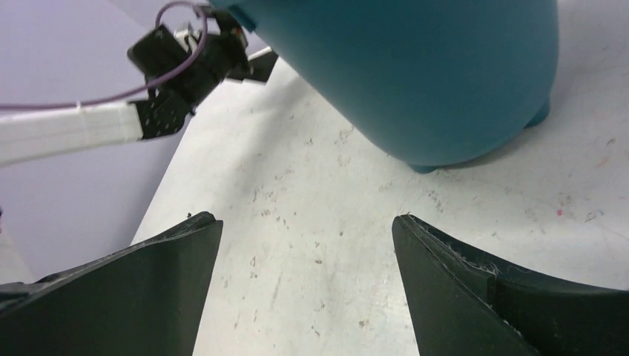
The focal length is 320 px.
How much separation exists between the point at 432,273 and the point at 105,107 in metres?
0.465

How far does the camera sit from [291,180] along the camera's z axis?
0.510 meters

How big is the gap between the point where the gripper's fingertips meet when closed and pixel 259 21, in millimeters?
136

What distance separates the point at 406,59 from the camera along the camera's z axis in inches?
8.28

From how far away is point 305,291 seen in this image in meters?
0.390

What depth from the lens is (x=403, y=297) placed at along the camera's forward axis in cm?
31.4

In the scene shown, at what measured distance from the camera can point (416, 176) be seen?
371mm

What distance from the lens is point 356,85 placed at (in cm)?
23.8

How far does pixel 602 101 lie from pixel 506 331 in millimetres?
329

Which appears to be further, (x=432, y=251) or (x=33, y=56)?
(x=33, y=56)

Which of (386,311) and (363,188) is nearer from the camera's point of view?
(386,311)

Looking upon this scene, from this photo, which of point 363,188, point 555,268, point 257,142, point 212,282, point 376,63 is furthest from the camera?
point 257,142

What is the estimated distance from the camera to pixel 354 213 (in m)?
0.402

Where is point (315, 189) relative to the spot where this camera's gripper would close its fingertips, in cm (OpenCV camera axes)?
(0.8, -0.1, 31.8)

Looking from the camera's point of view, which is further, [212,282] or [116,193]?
[116,193]

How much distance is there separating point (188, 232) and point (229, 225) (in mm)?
464

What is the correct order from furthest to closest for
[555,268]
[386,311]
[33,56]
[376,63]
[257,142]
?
[33,56] → [257,142] → [386,311] → [555,268] → [376,63]

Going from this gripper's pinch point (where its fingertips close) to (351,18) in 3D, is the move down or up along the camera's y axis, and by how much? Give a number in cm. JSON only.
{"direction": "up", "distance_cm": 11.1}

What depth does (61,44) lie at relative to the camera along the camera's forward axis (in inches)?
29.22

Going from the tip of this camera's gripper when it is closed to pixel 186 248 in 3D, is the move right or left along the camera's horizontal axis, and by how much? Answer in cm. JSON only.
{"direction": "left", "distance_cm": 3.9}

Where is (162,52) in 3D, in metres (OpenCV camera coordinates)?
(-0.214, -0.180, 0.458)

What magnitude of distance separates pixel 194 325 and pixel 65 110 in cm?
41.3

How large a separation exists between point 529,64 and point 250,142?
19.77 inches

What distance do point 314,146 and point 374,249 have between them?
0.696 feet

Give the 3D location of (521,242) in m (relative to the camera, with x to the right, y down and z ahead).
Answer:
(0.179, 0.056, 0.274)

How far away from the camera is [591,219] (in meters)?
0.252

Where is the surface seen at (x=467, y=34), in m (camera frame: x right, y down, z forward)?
(0.098, -0.090, 0.201)
